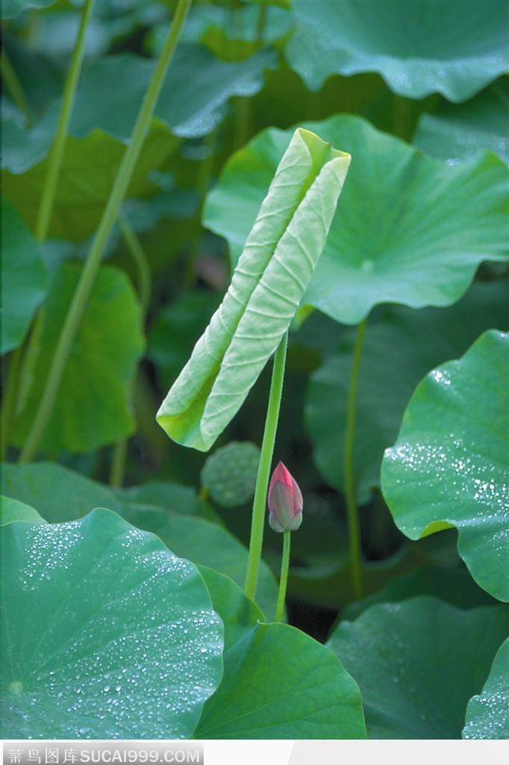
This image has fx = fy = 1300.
Give me the width of the pink lotus bud, please. Measure in centimetres. Roughly is fine. Tell me briefly.
Something like 3 cm.
Hey, how wide's the green seed pod at pixel (231, 474), in centimetres? Roughly is fine. Answer in a sentence.
That'd be about 7 cm.
the depth at the green seed pod at pixel (231, 474), in centimetres? Roughly is fine. Tell me briefly.
Somewhere near 173 cm.
What's your best estimate of how long the pink lotus bud is, in centimetres? Roughly is fine. Tell me briefly.
7 cm, roughly.
Looking at this photo, what's the depth of the furled light green leaf at pixel (258, 293), in centimetres? Roughly is fine. Tell me briefly.
About 117 cm.
